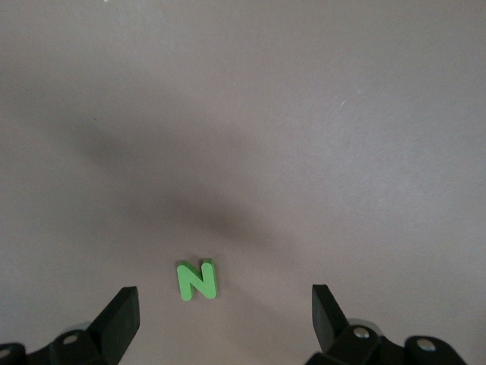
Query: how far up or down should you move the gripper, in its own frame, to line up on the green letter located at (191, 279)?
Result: Down 1.0 inches.
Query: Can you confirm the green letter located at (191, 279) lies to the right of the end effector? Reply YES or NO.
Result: NO.
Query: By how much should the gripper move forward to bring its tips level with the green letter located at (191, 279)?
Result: Around 2.8 inches.
